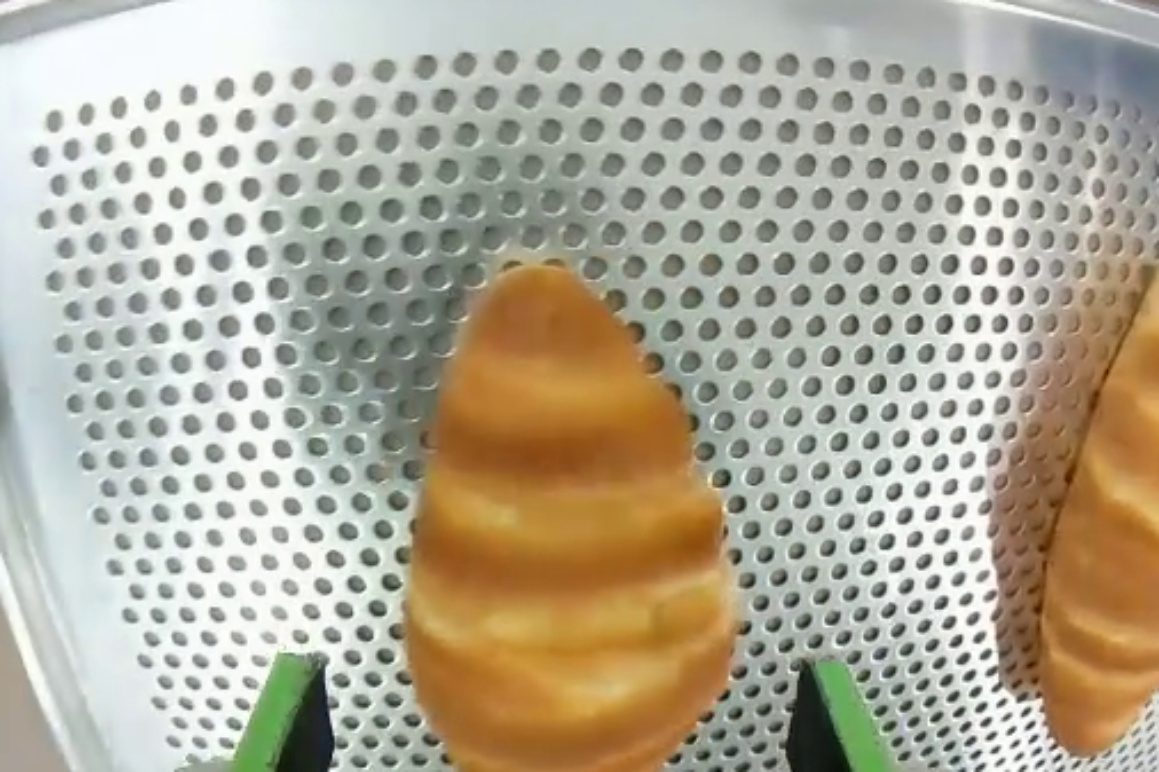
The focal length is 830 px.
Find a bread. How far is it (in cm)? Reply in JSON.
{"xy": [571, 617], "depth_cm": 14.4}
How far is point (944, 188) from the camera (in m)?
0.164
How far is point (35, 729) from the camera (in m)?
0.199
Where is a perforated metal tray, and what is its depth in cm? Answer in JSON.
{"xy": [876, 184], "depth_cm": 16.3}
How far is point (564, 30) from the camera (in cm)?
14.7
